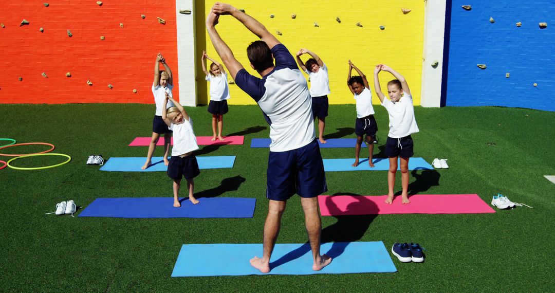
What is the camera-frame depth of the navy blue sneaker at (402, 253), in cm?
471.5
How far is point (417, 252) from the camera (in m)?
4.68
